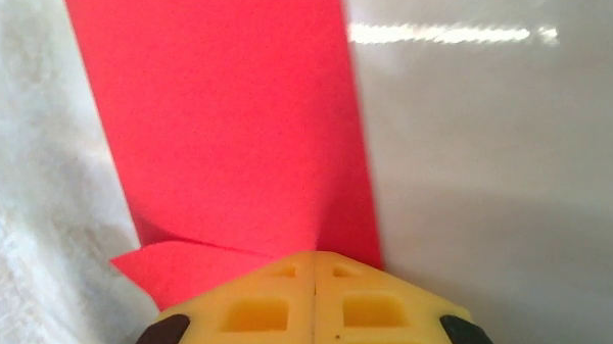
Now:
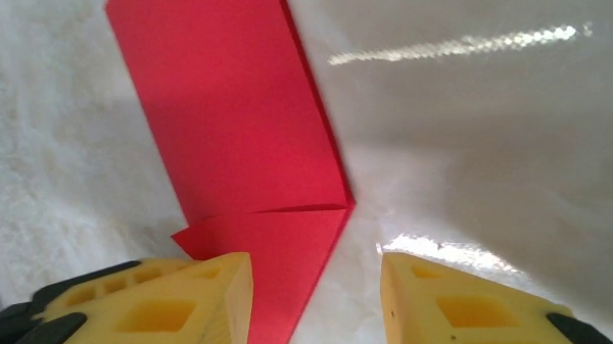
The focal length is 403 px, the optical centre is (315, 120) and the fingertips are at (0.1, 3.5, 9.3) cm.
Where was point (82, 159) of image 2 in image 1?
[12, 136]
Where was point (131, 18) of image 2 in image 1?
out of view
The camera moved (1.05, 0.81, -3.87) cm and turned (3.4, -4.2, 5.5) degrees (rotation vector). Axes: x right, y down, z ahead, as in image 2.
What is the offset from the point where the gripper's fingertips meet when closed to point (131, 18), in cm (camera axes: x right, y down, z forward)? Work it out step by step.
Same point in image 1: out of view, so can't triangulate
Depth by eye ≈ 16.2 cm
Right of the camera = (x − centre x) × depth / focal length = (131 − 315) × 16.2 / 403 = -7.4 cm
Down from the camera = (y − centre y) × depth / focal length = (18 − 120) × 16.2 / 403 = -4.1 cm
Offset = (right, down, depth) − fingertips = (-7.4, -4.1, 16.2) − (0.1, 3.5, 9.3) = (-7.5, -7.6, 6.9) cm
Is that point where the fingertips would close? no
